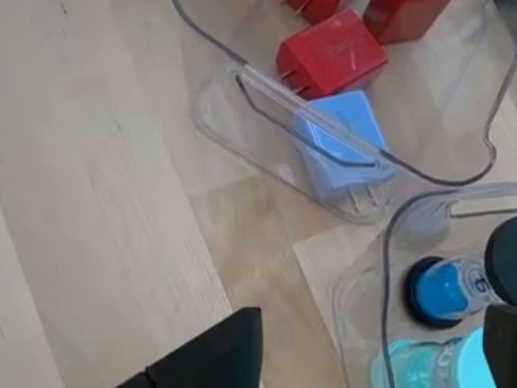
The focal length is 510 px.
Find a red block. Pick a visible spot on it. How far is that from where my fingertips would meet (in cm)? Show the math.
Where the fingertips would meet: at (380, 331), depth: about 10.9 cm
Red block: at (331, 58), depth: about 31.7 cm
Ahead = object depth - fingertip depth = 31.7 - 10.9 = 20.8 cm
Right of the fingertips: about -1.0 cm
Down from the fingertips: about -13.4 cm
Straight-line distance = sqrt(ahead^2 + right^2 + down^2) = sqrt(20.8^2 + (-1.0)^2 + (-13.4)^2) = 24.8 cm
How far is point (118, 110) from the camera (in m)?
0.301
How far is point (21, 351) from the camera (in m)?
0.256
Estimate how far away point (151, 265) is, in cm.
28.5
